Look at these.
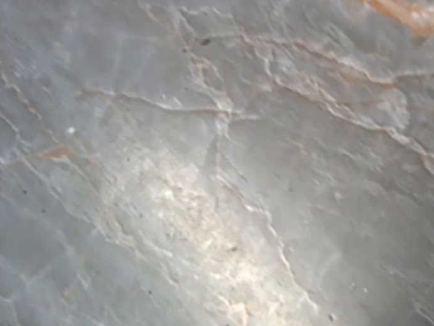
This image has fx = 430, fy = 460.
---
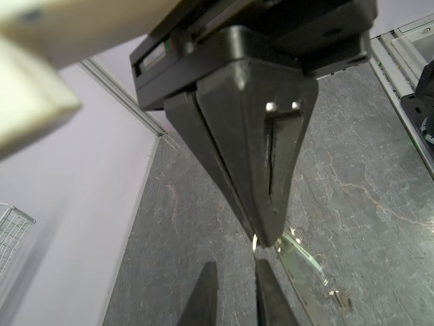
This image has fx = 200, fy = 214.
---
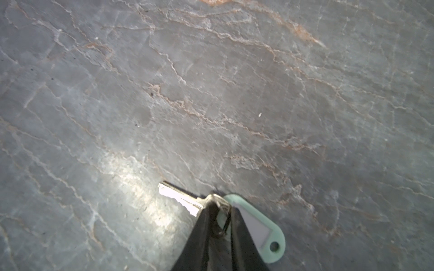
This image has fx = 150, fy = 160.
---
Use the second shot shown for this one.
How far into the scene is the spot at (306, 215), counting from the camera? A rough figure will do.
It's 0.38 m away.
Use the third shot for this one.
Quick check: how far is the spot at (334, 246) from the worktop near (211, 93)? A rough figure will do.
The distance is about 0.13 m.
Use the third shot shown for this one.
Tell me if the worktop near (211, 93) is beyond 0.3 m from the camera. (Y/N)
N
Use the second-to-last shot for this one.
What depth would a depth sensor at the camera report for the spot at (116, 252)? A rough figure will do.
Maybe 0.61 m.
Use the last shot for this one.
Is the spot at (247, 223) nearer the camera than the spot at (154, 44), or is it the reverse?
The spot at (247, 223) is closer.
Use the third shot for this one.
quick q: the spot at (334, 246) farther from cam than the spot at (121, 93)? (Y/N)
N
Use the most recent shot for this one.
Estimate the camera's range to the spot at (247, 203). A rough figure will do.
About 0.10 m from the camera.
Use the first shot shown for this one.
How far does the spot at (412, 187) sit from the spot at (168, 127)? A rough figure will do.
I get 0.07 m.
